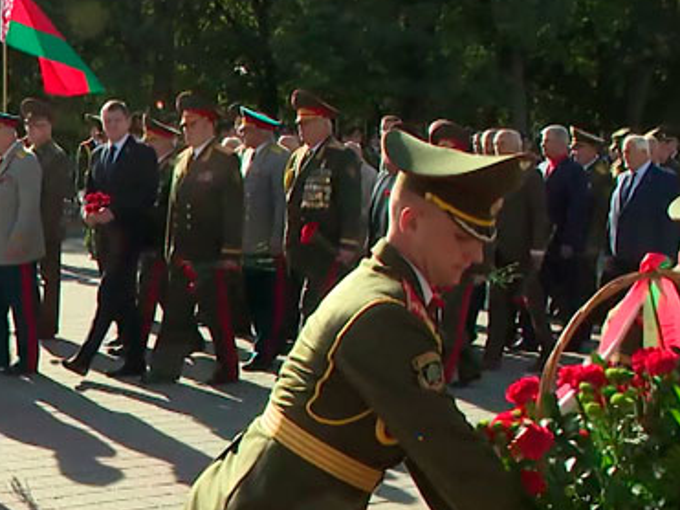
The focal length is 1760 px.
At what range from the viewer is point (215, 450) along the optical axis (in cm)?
983

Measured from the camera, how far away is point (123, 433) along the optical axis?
1028cm

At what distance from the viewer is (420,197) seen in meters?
3.87

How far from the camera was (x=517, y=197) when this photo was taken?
1392 cm

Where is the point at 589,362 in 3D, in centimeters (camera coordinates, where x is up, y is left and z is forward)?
(-25, -59, 415)

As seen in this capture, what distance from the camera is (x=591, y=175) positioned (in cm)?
1594

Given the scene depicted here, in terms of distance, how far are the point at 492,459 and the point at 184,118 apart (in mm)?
9166

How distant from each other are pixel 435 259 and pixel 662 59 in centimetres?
3282

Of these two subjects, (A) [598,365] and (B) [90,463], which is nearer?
(A) [598,365]

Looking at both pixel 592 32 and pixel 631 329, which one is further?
pixel 592 32

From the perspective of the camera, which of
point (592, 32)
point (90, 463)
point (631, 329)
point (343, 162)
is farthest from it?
point (592, 32)

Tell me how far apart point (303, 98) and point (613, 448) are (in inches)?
351

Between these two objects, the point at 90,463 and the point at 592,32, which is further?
the point at 592,32

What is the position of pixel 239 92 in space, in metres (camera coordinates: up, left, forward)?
(3.52, 2.19, 38.23)

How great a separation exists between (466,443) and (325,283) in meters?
8.58

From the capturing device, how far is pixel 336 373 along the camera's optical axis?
3.80 meters

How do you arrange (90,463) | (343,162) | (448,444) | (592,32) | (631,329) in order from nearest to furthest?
(448,444) < (631,329) < (90,463) < (343,162) < (592,32)

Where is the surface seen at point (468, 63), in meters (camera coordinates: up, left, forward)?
(3.60, -2.41, 33.18)

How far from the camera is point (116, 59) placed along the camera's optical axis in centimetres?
3728

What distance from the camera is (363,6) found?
32657mm

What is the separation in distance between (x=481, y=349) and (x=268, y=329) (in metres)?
2.29

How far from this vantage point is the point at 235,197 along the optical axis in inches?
483

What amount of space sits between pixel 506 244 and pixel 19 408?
14.4ft
